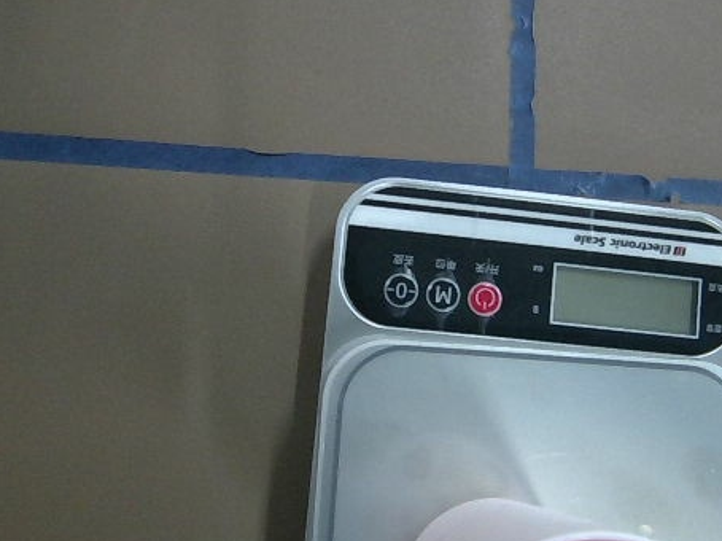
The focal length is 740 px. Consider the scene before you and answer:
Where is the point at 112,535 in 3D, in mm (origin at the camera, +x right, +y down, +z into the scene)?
(-86, 92, 257)

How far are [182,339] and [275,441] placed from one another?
1.94 inches

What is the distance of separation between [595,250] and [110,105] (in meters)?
0.181

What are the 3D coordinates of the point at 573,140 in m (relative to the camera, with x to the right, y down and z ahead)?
(0.082, -0.050, 0.283)

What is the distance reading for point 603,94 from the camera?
0.935 feet

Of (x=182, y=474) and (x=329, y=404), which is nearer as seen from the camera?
(x=329, y=404)

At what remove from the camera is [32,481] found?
25.7 cm

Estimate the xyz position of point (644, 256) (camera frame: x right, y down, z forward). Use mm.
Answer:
(100, -5, 259)

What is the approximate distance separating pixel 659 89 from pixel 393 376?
158 mm

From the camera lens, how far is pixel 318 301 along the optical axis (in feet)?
0.884

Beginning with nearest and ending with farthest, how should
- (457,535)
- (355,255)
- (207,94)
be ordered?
(457,535) < (355,255) < (207,94)

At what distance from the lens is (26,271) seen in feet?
0.861

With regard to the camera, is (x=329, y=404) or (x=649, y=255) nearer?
(x=329, y=404)

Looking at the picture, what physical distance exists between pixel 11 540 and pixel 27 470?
2.4cm

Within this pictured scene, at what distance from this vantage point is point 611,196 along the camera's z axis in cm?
28.3

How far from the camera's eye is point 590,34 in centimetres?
28.6

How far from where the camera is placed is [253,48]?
275 millimetres

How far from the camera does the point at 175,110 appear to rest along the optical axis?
27.2 centimetres

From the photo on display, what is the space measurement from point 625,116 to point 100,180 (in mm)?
198

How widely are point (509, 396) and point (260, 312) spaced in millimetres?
93

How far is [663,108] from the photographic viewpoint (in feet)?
0.941

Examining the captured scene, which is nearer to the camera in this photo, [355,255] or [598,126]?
[355,255]

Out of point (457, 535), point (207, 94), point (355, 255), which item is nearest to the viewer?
point (457, 535)
